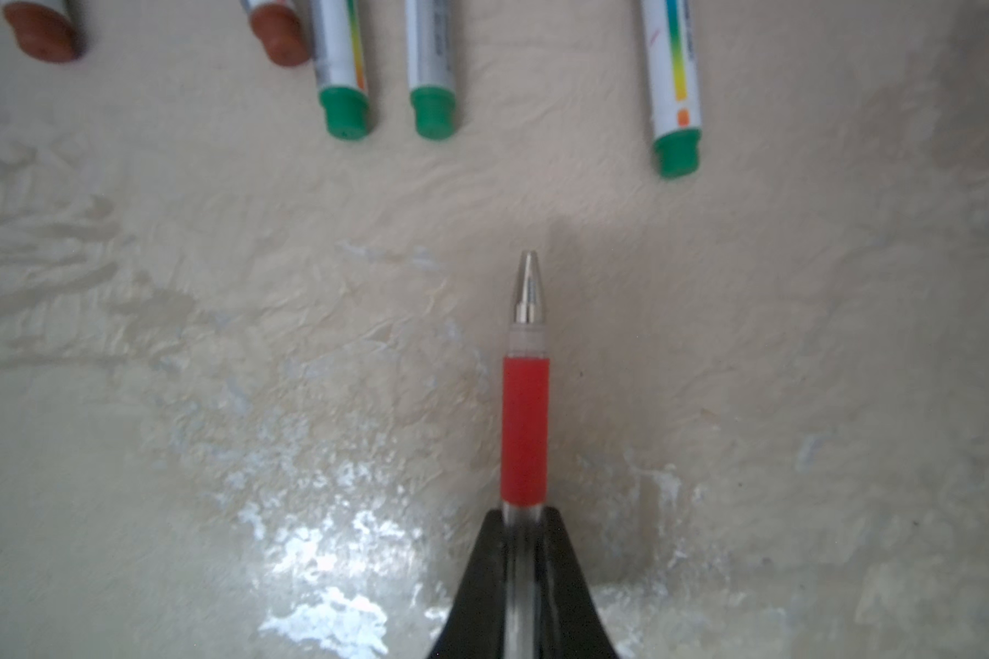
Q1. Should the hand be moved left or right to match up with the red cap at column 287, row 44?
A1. Hmm, left.

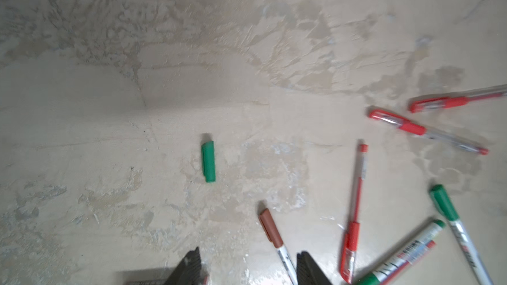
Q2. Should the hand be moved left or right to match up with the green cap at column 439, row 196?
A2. Hmm, right.

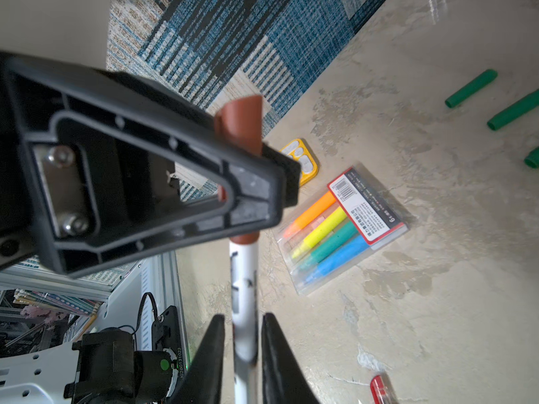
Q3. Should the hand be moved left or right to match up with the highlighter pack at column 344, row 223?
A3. Hmm, right.

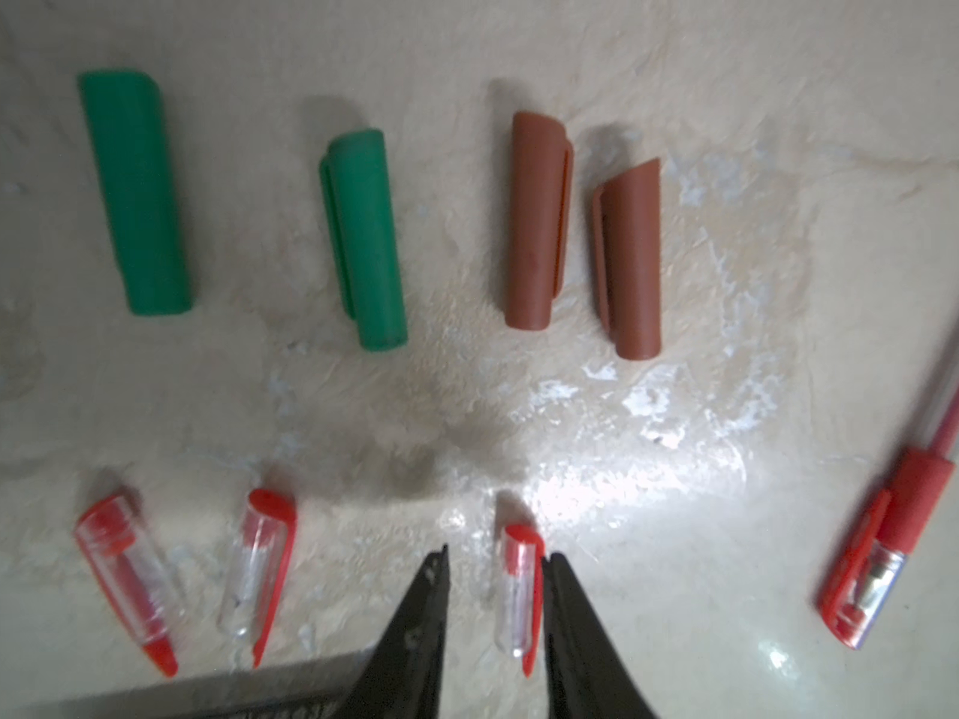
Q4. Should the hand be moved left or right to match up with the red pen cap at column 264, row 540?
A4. Hmm, left.

